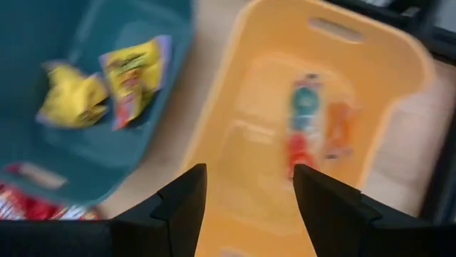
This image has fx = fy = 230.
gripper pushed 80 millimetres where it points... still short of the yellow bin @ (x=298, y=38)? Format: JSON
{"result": true}
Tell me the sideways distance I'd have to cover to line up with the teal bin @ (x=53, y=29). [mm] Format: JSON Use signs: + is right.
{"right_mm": -179}
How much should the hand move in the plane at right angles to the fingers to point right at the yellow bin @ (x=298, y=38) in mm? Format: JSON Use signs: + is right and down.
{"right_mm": 51, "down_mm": -61}
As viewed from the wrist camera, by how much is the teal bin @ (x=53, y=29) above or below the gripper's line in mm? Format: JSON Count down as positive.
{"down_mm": -69}
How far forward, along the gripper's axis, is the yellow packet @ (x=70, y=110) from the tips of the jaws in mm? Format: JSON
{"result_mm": 109}
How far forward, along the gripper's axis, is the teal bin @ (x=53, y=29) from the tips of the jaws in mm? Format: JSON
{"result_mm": 141}
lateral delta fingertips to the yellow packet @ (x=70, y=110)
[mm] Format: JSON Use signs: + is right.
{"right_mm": -158}
